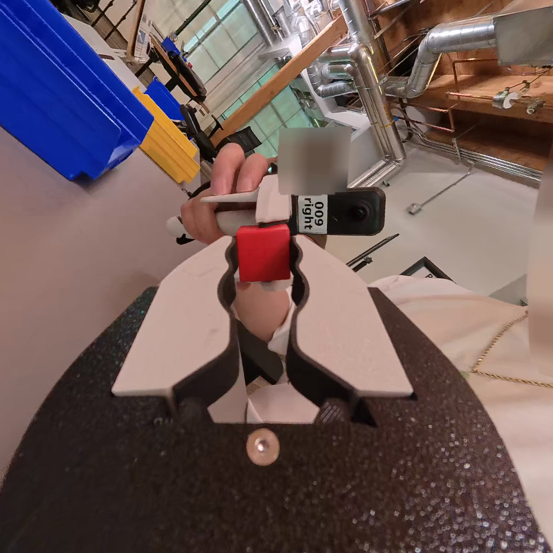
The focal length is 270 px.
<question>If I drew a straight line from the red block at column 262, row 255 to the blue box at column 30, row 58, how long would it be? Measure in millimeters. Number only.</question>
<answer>345</answer>
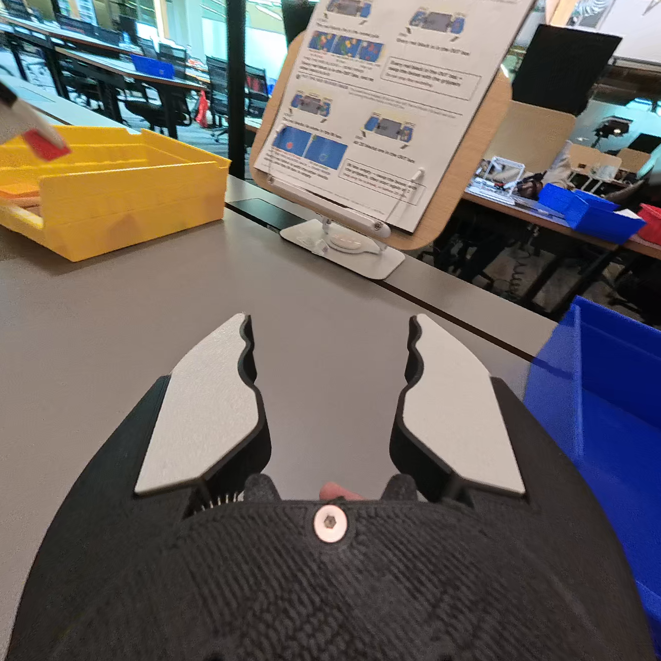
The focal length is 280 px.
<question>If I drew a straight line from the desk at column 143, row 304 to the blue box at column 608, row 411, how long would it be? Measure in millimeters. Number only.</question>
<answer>577</answer>
